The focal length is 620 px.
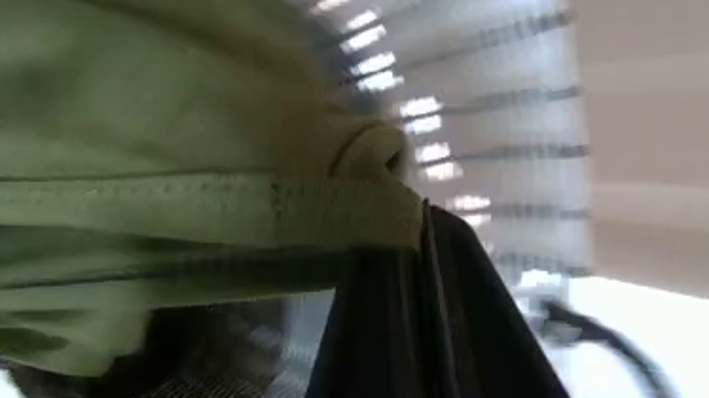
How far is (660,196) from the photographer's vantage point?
75.7cm

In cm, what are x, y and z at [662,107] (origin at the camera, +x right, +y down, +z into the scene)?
(31.3, -9.3, 63.0)

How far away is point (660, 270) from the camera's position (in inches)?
33.96

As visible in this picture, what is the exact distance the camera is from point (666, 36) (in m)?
0.555

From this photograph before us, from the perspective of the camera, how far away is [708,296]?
828mm

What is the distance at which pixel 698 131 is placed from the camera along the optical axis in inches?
24.92

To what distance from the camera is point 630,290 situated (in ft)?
2.996

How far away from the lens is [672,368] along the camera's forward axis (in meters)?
0.824

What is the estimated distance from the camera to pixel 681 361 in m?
0.816

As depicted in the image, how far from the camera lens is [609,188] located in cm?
80.7

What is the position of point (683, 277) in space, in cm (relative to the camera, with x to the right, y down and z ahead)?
(45.9, 11.0, 84.6)
